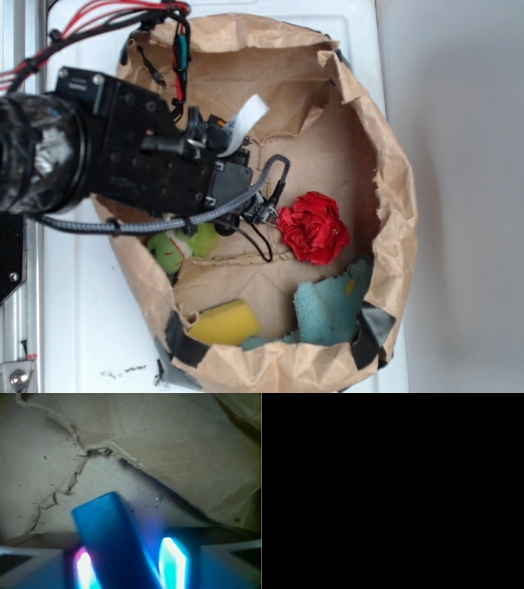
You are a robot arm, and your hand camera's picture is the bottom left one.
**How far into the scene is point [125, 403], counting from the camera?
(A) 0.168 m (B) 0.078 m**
B

